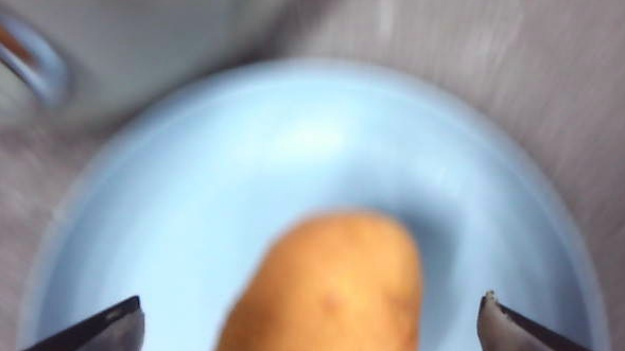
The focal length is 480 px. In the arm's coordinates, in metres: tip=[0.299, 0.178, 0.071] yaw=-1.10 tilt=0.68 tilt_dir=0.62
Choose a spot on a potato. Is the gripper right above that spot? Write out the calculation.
Potato: pixel (320, 335)
Where the gripper would land: (312, 309)
Gap right in the image: about 0.003 m
Gap up in the image: about -0.007 m
Image right, in the arm's axes = (cos(yaw), sin(yaw)) = (cos(-1.10), sin(-1.10)) = (0.454, -0.891)
Image up, in the arm's axes = (-sin(yaw), cos(yaw)) = (0.891, 0.454)
Move = gap right * image right + gap up * image up = 0.003 * (0.454, -0.891) + (-0.007) * (0.891, 0.454) = (-0.005, -0.006) m
New position = tip + move = (0.299, 0.178) + (-0.005, -0.006) = (0.294, 0.172) m
Length of the move = sqrt((-0.005)^2 + (-0.006)^2) = 0.008 m
Lined up (within 0.02 m)? 0.008 < 0.02, so yes
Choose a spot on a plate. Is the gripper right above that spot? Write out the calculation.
Plate: pixel (283, 155)
Where the gripper would land: (312, 309)
Gap right in the image: about -0.018 m
Gap up in the image: about 0.069 m
Image right, in the arm's axes = (cos(yaw), sin(yaw)) = (cos(-1.10), sin(-1.10)) = (0.454, -0.891)
Image up, in the arm's axes = (-sin(yaw), cos(yaw)) = (0.891, 0.454)
Move = gap right * image right + gap up * image up = -0.018 * (0.454, -0.891) + 0.069 * (0.891, 0.454) = (0.053, 0.047) m
New position = tip + move = (0.299, 0.178) + (0.053, 0.047) = (0.352, 0.225) m
Length of the move = sqrt(0.053^2 + 0.047^2) = 0.071 m
Lined up (within 0.02 m)? 0.071 >= 0.02, so no
